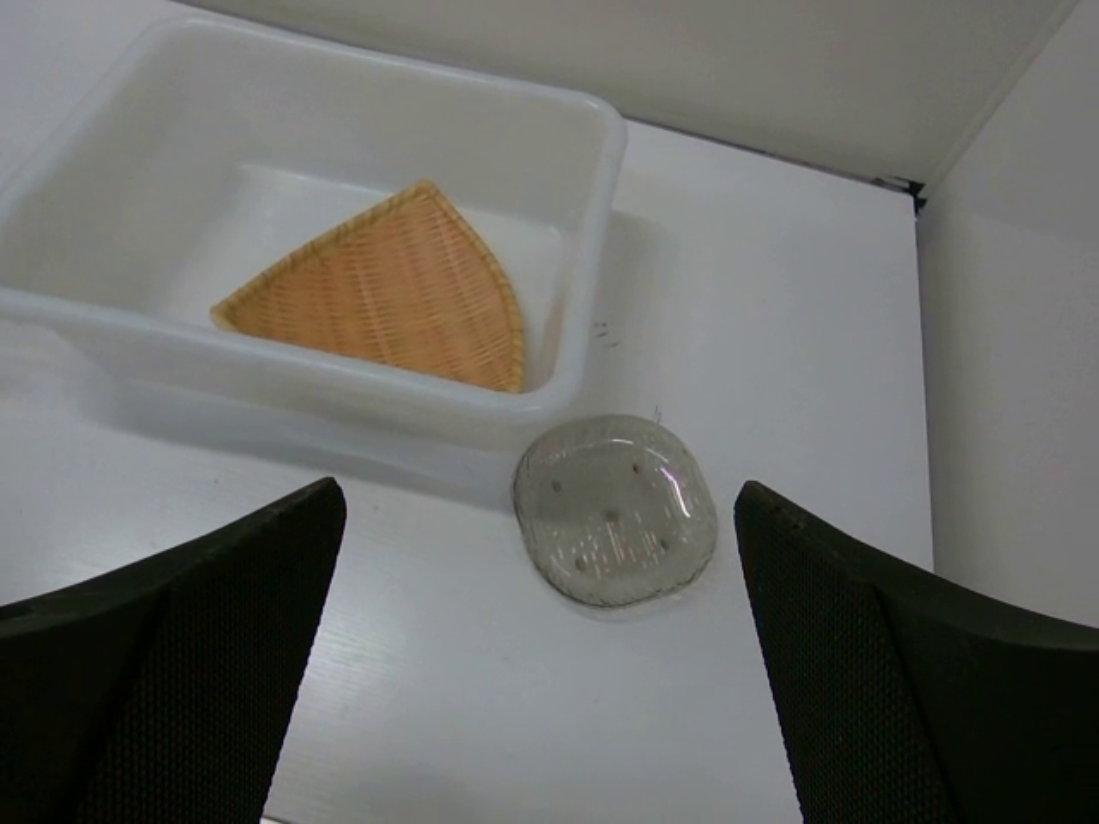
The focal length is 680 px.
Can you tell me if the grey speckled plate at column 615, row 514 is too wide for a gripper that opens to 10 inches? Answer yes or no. no
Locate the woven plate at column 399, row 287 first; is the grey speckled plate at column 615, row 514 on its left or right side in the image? right
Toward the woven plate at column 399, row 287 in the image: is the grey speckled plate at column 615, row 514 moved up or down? up
